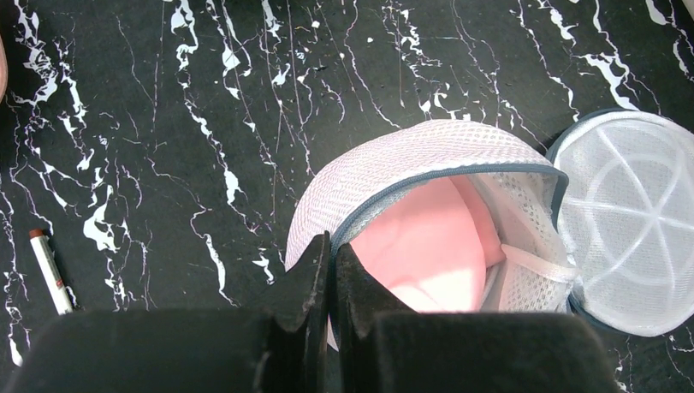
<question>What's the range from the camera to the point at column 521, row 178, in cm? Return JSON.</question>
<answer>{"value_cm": 19.9}</answer>
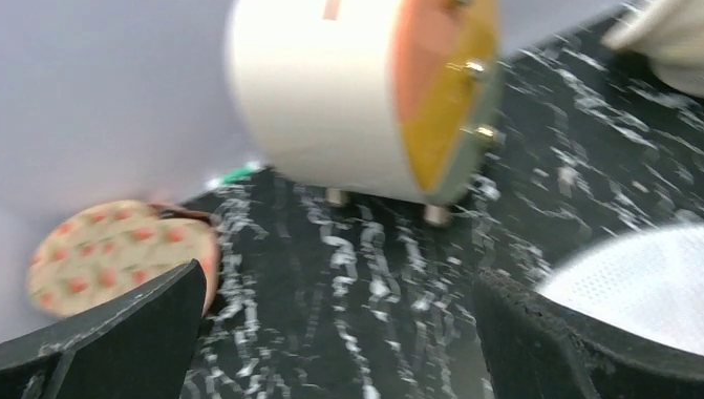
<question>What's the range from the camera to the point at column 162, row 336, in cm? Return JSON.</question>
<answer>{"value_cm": 11.4}</answer>
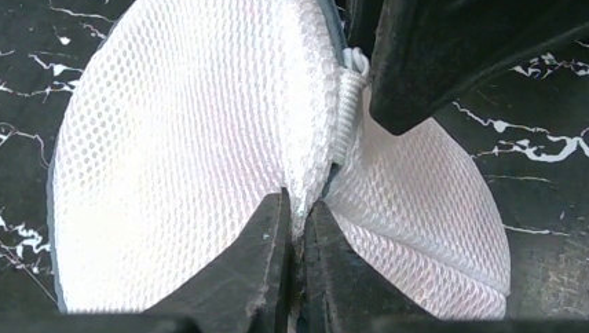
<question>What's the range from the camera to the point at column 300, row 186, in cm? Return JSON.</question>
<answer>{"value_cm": 14.1}</answer>
